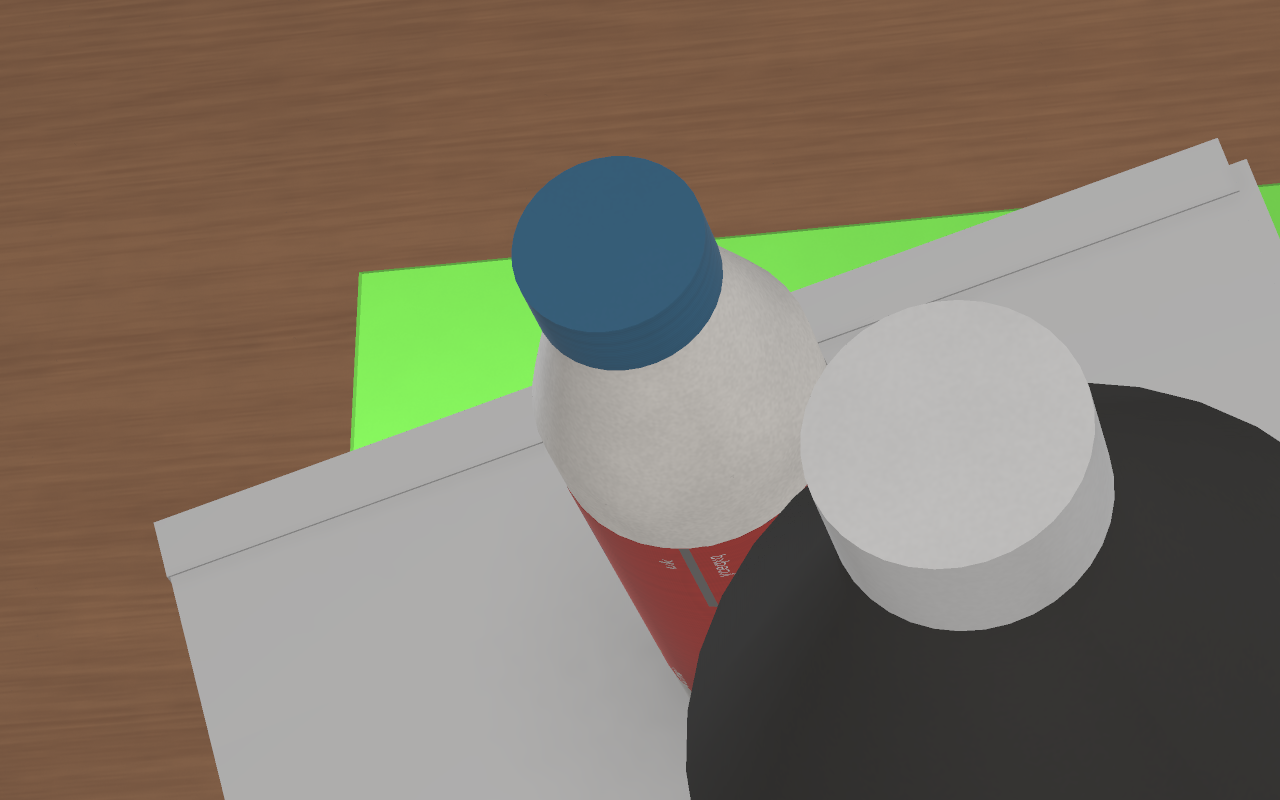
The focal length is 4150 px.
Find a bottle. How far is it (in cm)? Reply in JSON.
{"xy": [662, 385], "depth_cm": 63.5}
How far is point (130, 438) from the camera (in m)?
2.466
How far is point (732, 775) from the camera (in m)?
0.477
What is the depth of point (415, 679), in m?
0.768
